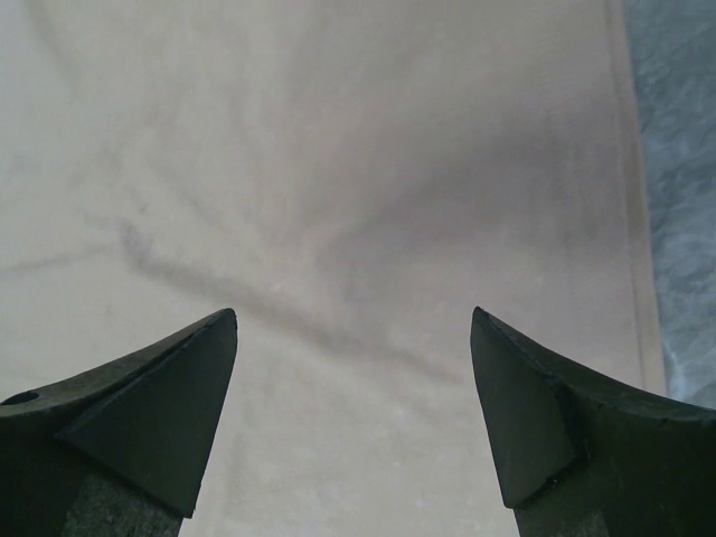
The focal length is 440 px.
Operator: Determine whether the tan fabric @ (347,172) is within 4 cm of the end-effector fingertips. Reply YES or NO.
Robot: NO
